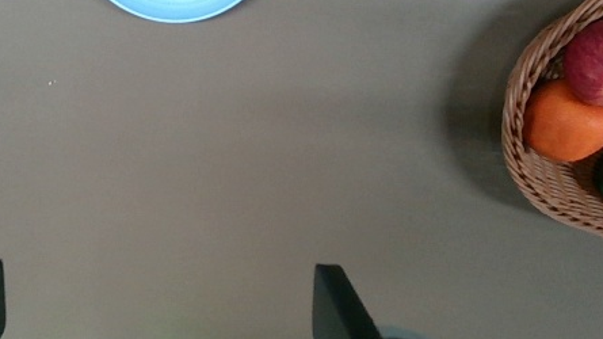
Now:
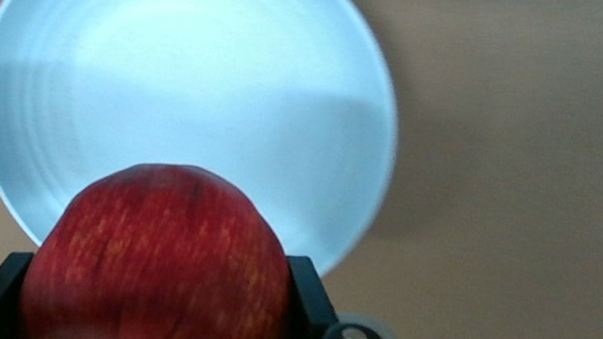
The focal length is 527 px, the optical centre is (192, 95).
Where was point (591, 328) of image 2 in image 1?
[398, 24]
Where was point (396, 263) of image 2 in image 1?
out of view
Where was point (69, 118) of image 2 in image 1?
out of view
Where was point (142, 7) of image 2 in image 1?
out of view
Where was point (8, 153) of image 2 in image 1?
out of view
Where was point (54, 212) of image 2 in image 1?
out of view
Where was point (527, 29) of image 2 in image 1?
out of view
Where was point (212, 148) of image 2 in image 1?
out of view
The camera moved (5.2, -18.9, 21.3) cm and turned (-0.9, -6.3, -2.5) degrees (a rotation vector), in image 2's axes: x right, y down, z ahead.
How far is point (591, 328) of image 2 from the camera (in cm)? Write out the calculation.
Same point in image 1: (398, 24)
Lens distortion: small
With the camera's turn undone = (398, 24) rotated by (0.9, 6.3, 2.5) degrees = (472, 23)
Disparity in y = 23 - 328 = -305 px
Pixels from centre = 23 - 95 = -72 px
Depth = (focal length · move down - pixels from centre · move ahead) / disparity = (527 · (-18.9) - (-72) · 21.3) / (-305) = (-9960.3 - (-1533.6)) / (-305) = -8426.7 / (-305) = 27.6 cm
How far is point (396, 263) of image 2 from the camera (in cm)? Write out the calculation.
Same point in image 1: out of view, so can't triangulate
Estimated depth ≈ 27.8 cm
